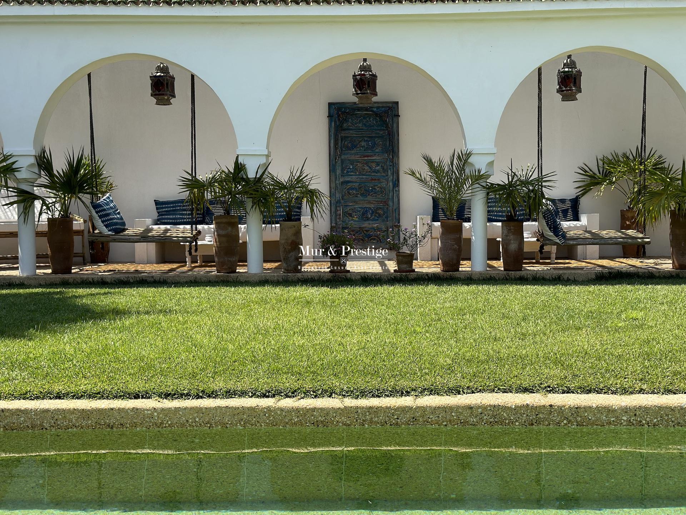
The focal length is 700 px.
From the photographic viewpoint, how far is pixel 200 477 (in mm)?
3309

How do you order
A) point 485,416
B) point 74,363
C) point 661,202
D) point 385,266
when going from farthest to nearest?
point 385,266
point 661,202
point 74,363
point 485,416

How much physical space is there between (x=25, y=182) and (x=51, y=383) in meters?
5.60

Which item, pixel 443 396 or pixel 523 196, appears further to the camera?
pixel 523 196

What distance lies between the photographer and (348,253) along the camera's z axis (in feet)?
30.7

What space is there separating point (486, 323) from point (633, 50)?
4.84 metres

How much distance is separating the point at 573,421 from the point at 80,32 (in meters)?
7.78

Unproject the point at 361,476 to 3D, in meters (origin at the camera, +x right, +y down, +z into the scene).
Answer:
(0.09, 1.03, 3.31)

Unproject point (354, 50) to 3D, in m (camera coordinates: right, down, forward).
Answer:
(0.15, -2.62, 8.90)

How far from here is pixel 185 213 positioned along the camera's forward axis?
38.4ft

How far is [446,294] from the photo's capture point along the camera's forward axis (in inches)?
301

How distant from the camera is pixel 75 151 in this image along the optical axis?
474 inches

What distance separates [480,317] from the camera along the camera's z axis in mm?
6344

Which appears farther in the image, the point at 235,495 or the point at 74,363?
the point at 74,363

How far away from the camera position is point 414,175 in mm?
9133

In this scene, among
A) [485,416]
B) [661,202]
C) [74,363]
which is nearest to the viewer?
[485,416]

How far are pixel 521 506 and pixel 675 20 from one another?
7.89 meters

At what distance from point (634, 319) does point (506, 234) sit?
3193 millimetres

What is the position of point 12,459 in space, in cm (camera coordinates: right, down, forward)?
(-170, 103, 360)

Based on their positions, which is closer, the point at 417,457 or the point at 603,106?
the point at 417,457

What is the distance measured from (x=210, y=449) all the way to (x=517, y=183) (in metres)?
6.23

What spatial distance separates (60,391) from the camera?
422 centimetres

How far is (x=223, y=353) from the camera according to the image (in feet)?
16.7
